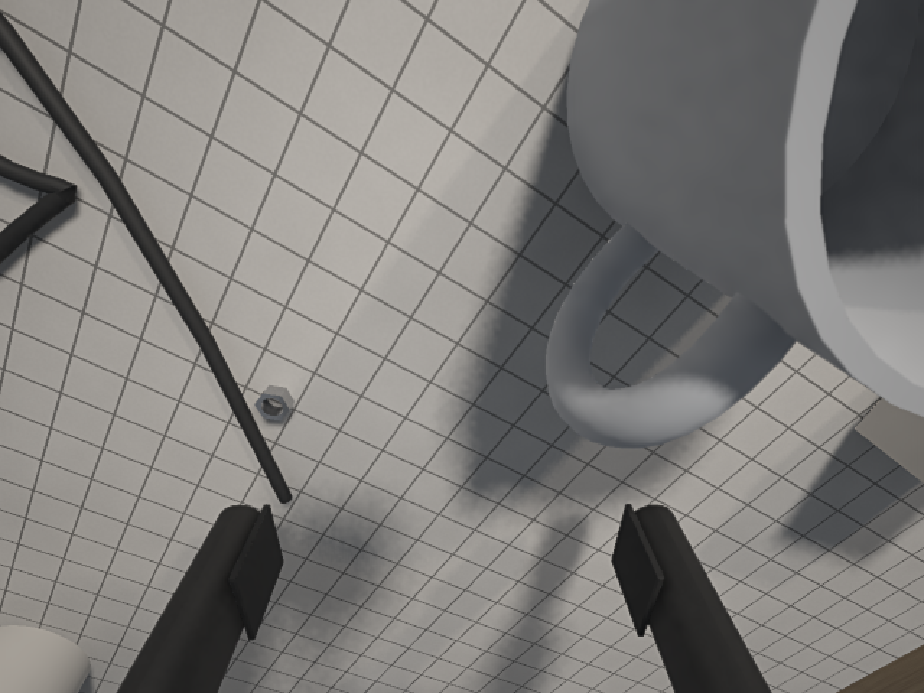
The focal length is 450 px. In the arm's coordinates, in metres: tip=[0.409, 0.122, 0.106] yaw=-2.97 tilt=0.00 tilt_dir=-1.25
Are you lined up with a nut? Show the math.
Nut: at (270, 409)
Where the gripper would land: (449, 456)
Offset right in the picture ≈ -0.058 m
Offset up in the picture ≈ 0.021 m
Picture right, in the arm's axes = (cos(yaw), sin(yaw)) = (cos(-2.97), sin(-2.97)) = (-0.985, -0.171)
Picture up, in the arm's axes = (-sin(yaw), cos(yaw)) = (0.171, -0.985)
Move = offset right × picture right + offset up × picture up = -0.058 × (-0.985, -0.171) + 0.021 × (0.171, -0.985) = (0.061, -0.011) m
Target = tip + move = (0.409, 0.122) + (0.061, -0.011) = (0.470, 0.111) m
Length of the move = √(0.061² + (-0.011)²) = 0.062 m
Lined up (within 0.02 m)? 0.062 ≥ 0.02, so no
